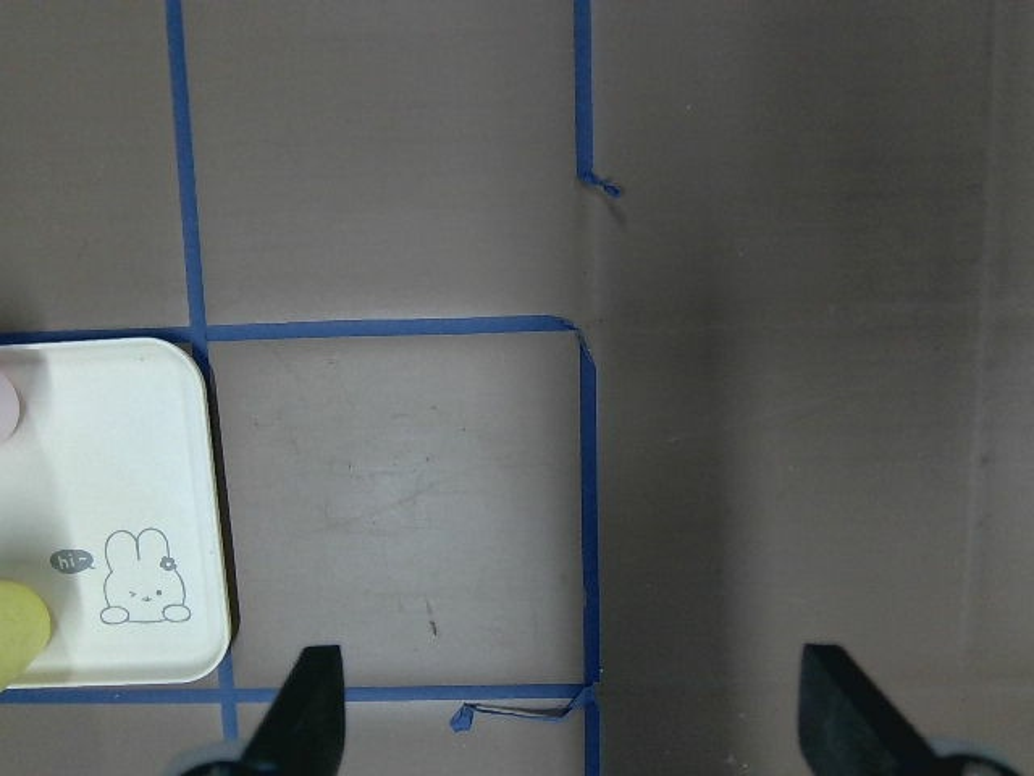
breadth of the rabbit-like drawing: 4.7 centimetres.
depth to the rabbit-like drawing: 48.7 centimetres.
